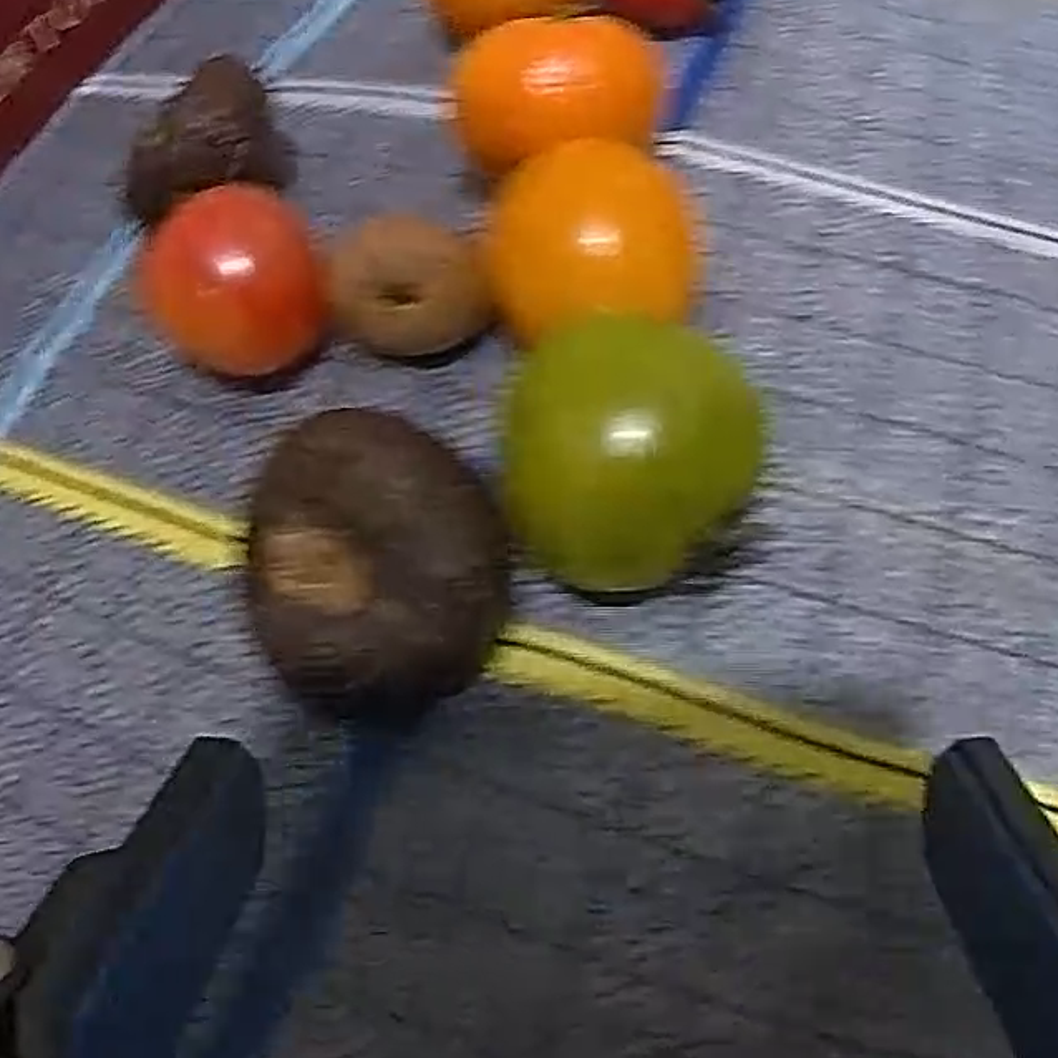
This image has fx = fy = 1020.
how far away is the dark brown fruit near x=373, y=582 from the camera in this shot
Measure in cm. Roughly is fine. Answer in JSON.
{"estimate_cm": 13}
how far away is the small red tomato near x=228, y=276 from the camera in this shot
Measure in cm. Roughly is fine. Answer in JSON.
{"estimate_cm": 16}
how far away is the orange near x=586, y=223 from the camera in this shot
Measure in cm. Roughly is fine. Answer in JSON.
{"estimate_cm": 15}
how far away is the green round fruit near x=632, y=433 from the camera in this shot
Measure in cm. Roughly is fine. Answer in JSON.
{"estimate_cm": 12}
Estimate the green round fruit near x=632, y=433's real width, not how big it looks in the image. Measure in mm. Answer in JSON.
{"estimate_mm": 33}
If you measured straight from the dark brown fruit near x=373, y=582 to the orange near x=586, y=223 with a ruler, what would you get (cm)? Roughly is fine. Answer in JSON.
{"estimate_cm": 6}
